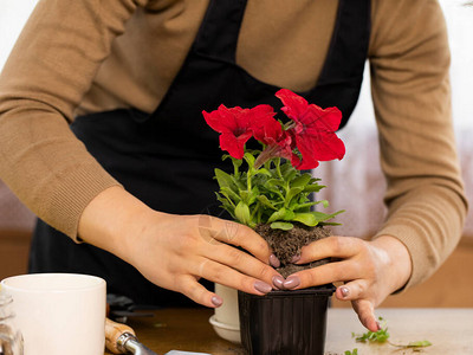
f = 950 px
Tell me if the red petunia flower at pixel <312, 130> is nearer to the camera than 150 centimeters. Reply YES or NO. YES.
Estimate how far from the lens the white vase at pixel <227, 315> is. 100.6 centimeters.
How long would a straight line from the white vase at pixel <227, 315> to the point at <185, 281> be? 7.8 centimeters.
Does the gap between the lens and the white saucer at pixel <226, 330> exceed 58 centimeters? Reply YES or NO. YES.
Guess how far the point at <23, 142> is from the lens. 104.1 centimeters.
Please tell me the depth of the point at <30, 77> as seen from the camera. 106.5 centimeters.
